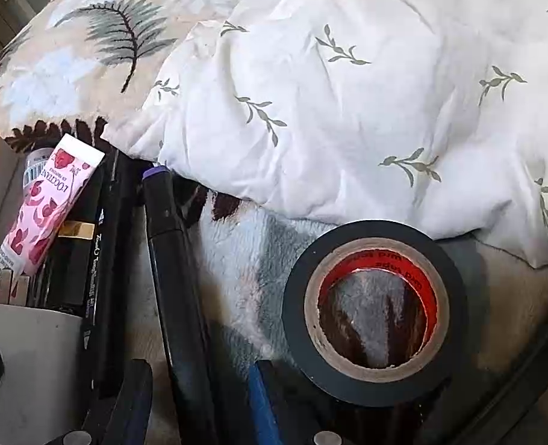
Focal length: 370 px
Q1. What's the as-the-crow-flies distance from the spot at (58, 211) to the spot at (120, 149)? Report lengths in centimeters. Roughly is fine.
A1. Roughly 4cm.

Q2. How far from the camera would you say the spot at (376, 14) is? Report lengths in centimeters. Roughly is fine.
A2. Roughly 12cm.

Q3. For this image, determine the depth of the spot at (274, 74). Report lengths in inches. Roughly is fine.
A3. Roughly 5in.

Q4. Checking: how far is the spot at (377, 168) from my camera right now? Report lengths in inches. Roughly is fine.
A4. Roughly 5in.

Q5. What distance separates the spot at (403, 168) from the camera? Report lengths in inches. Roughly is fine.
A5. Roughly 5in.

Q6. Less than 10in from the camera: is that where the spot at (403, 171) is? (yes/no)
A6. Yes.

